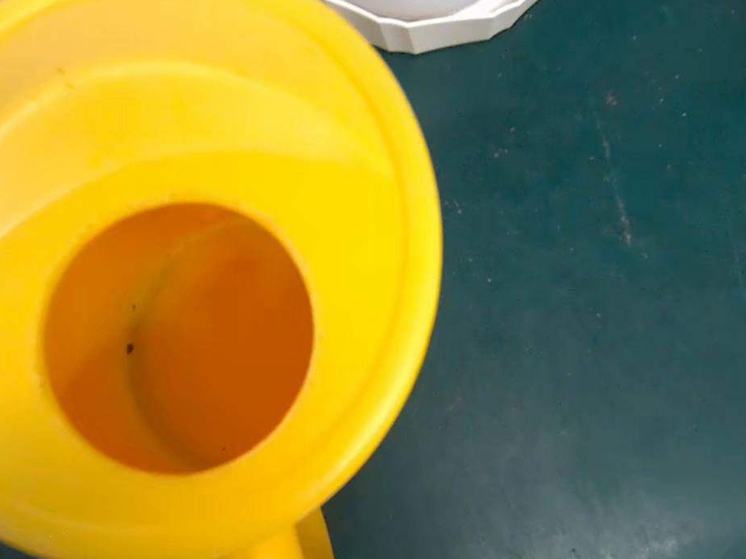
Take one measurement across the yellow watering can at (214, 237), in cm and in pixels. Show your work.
Physical span ≈ 9.1 cm
Opposite edges: (17, 547), (349, 28)
Span in pixels = √((349 - 17)² + (547 - 28)²) = 616 px
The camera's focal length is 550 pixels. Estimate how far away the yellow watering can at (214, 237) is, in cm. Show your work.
Depth = focal length × physical span / span in pixels = 550 × 9.1 / 616 = 8.1 cm
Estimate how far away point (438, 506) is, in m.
0.19
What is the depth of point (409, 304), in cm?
8.5
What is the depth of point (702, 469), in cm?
19.1
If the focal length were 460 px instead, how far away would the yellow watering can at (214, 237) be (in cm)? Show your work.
Depth = focal length × physical span / span in pixels = 460 × 9.1 / 616 = 6.8 cm
